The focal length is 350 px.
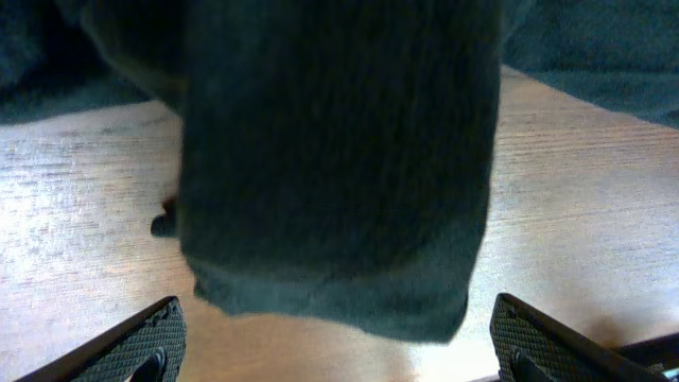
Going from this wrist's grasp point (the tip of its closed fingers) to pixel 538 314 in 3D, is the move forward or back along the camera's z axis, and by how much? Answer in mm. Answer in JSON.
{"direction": "back", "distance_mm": 18}

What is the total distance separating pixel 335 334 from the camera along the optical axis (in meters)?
0.20

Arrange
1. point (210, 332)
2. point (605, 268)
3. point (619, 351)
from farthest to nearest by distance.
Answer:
point (619, 351)
point (605, 268)
point (210, 332)

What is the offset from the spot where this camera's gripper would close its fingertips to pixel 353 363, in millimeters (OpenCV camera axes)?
(10, 86, 144)

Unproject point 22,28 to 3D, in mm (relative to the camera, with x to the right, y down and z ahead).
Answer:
(-66, -34, 71)

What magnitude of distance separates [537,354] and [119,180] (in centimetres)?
12.3

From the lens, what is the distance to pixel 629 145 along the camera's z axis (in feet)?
0.50

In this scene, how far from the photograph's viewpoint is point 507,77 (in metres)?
0.12

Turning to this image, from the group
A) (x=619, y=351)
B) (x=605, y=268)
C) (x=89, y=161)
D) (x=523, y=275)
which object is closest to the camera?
(x=89, y=161)

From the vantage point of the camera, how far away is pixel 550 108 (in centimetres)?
12.8

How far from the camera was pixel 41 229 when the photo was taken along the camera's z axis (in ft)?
0.37

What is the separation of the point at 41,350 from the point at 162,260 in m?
0.08

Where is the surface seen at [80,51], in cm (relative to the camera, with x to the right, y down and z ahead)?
(-5.9, -3.2, 7.7)

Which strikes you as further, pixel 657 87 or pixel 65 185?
pixel 657 87

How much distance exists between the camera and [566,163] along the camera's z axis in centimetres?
15.0

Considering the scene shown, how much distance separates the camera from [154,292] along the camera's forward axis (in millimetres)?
144

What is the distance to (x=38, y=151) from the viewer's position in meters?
0.10

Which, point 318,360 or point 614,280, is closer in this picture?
point 318,360

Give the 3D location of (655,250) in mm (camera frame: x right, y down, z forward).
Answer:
(213, 40, 231)

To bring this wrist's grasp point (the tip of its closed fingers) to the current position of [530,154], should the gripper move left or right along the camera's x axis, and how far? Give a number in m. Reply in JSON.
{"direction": "right", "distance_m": 0.079}

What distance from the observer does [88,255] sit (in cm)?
12.3

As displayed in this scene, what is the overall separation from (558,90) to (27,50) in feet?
0.50

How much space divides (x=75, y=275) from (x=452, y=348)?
24.6cm

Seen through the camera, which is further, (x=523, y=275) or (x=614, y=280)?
(x=614, y=280)

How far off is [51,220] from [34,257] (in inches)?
0.79

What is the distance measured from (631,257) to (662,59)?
0.17 meters

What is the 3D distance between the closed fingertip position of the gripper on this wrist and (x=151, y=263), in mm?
82
